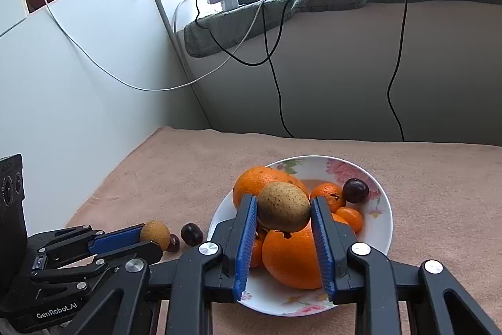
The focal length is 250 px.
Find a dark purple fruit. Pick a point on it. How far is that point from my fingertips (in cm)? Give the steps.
Where the fingertips would meet: at (282, 207), depth ≈ 12.9 cm
Dark purple fruit: at (355, 189), depth ≈ 21.8 cm
Forward = object depth - fingertip depth = 21.8 - 12.9 = 8.9 cm
Right of the fingertips ≈ 6.8 cm
Down from the fingertips ≈ 1.0 cm
Straight-line distance = √(forward² + right² + down²) = √(8.9² + 6.8² + 1.0²) = 11.2 cm
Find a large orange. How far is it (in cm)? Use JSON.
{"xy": [289, 260], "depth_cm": 16.1}
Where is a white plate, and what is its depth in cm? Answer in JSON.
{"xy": [267, 296], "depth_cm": 17.3}
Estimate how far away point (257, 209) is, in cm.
12.1
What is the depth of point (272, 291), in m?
0.178
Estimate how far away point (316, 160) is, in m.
0.275
